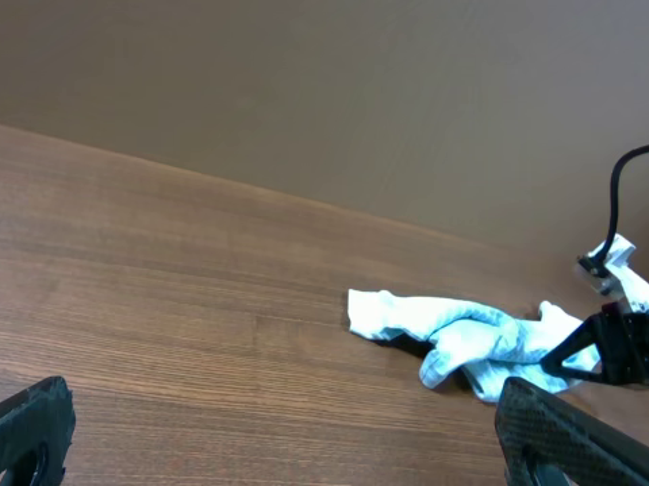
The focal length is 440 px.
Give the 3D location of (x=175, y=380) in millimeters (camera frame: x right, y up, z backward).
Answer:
(-103, -95, -295)

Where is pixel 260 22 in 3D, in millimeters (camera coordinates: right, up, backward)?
(-77, 262, -515)

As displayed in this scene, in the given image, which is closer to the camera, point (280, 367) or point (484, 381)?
point (280, 367)

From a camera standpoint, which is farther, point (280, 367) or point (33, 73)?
point (33, 73)

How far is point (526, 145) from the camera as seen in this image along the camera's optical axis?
2.178ft

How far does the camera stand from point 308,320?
40.5 cm

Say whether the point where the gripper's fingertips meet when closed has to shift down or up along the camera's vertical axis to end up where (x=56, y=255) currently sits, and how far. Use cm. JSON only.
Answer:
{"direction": "up", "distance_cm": 2.3}

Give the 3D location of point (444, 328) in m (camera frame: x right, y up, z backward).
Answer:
(0.106, -0.077, -0.402)

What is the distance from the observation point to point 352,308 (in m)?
0.436

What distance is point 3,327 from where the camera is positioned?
0.911ft

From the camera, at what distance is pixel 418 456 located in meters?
0.316

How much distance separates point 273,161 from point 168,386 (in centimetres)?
38.7

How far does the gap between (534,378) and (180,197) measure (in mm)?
427

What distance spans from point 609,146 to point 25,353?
2.555ft

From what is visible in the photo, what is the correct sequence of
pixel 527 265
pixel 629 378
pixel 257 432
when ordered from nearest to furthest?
pixel 257 432
pixel 629 378
pixel 527 265

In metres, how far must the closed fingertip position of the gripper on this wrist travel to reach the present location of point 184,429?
0.205

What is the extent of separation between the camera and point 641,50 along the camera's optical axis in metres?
0.616

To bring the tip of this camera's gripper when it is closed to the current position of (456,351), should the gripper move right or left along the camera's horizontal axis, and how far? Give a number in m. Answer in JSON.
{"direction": "right", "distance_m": 0.119}

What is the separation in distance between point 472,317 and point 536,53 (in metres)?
0.387

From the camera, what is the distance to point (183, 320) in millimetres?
346

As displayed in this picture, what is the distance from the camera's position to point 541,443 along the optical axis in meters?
0.082

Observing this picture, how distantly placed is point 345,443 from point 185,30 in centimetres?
47.4

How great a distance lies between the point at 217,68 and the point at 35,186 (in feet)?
0.825

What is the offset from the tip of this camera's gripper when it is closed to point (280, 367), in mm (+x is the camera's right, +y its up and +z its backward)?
(-26, -64, -247)

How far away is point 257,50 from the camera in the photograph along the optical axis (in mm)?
530

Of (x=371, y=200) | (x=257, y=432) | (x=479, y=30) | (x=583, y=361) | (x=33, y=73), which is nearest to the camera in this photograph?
(x=257, y=432)

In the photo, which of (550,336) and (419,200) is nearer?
(550,336)
